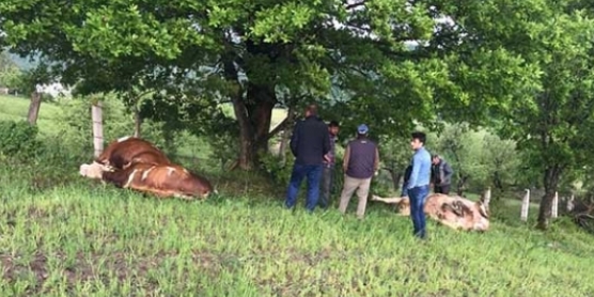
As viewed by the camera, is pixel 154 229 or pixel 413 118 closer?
pixel 154 229

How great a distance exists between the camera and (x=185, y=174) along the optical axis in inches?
419

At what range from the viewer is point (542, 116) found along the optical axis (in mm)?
20181

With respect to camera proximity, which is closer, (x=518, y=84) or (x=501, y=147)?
(x=518, y=84)

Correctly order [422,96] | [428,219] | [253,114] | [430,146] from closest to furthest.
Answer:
[422,96]
[428,219]
[253,114]
[430,146]

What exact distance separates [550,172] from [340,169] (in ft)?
34.0

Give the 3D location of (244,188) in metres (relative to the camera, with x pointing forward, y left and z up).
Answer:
(14.00, 1.15, -0.87)

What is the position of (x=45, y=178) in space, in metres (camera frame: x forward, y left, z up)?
(11.34, 4.42, -0.53)

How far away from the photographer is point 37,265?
230 inches

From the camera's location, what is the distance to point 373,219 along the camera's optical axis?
11.2 metres

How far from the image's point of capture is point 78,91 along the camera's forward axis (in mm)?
16518

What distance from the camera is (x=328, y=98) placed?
14.5 metres

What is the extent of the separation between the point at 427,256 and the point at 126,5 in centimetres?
605

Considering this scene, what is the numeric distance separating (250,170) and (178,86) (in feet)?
9.06

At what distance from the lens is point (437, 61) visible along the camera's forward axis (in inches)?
451

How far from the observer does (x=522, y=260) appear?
32.9 ft

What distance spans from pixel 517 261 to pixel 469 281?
2254mm

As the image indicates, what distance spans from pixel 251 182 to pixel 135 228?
736 cm

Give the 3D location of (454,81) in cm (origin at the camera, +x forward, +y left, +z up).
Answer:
(1193, -290, 123)

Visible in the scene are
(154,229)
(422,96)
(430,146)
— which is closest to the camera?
(154,229)

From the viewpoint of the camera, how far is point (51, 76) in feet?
53.6

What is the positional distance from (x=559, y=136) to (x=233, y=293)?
16405 millimetres

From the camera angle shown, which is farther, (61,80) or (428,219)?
(61,80)
